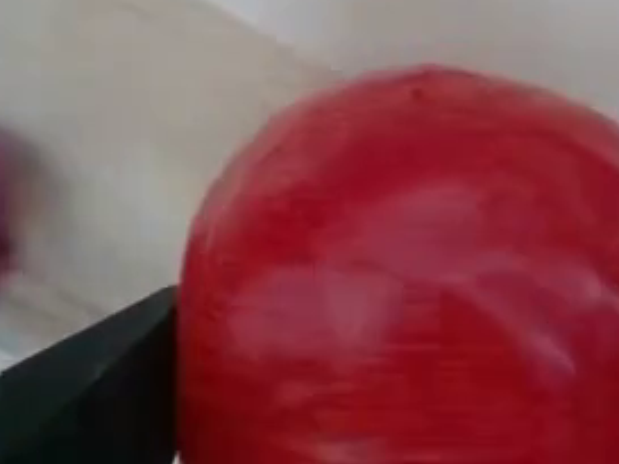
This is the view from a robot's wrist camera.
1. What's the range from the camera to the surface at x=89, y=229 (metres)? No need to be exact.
0.15 meters
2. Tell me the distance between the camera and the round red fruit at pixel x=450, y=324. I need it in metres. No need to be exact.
0.08 meters
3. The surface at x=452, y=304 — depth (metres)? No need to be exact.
0.08 meters
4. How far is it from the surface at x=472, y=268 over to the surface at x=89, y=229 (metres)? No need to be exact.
0.09 meters
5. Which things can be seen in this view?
round red object, black gripper part, blurry dark reddish shape, pale surface
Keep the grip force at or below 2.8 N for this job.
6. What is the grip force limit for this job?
2.8 N
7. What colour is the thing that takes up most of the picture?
It is red.
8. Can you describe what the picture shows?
A shiny, round red object fills much of the view in front of a pale, blurry background, with a black gripper part at the lower left.
